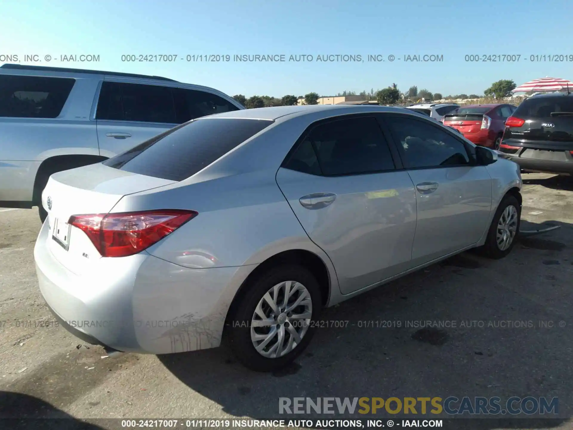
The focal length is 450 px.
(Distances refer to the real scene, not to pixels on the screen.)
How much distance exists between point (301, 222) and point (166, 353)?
3.49 feet

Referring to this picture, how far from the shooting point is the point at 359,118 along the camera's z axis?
340 cm

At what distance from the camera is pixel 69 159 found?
507 centimetres

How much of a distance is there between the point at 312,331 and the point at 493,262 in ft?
8.59

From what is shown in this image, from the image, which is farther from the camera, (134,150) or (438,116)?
(438,116)

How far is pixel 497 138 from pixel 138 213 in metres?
11.9

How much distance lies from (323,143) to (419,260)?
135cm

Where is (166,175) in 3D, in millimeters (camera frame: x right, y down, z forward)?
(-707, -232, 2625)

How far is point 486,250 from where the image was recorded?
462 centimetres

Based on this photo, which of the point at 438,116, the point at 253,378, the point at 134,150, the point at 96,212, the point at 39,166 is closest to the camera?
the point at 96,212

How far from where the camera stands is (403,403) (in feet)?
8.38

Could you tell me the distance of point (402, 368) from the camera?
112 inches

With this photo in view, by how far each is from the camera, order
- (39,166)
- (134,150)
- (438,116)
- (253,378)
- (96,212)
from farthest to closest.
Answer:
(438,116), (39,166), (134,150), (253,378), (96,212)

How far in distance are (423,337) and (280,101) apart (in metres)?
19.7

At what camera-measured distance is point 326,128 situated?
10.4 feet

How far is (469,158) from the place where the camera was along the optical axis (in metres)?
4.13

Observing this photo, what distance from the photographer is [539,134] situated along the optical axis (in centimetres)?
771

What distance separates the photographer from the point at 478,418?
2.45 m

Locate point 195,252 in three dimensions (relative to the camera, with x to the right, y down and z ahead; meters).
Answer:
(-0.47, 0.20, 2.31)

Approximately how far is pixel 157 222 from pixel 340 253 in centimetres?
128

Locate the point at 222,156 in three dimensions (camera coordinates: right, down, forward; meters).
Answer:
(-0.38, -0.35, 2.68)

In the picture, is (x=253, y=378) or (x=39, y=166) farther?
(x=39, y=166)
